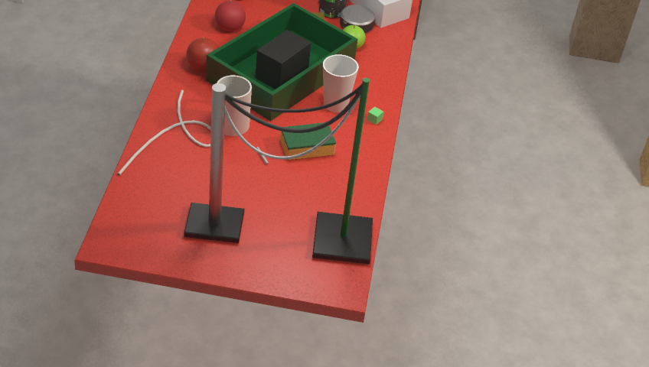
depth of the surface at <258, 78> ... 2.58 m
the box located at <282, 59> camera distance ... 2.52 m
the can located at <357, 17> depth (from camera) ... 2.75 m
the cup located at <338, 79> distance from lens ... 2.46 m
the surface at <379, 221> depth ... 2.29 m
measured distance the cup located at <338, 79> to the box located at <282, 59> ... 0.15 m
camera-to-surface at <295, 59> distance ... 2.55 m
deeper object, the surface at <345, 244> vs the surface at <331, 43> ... the surface at <331, 43>
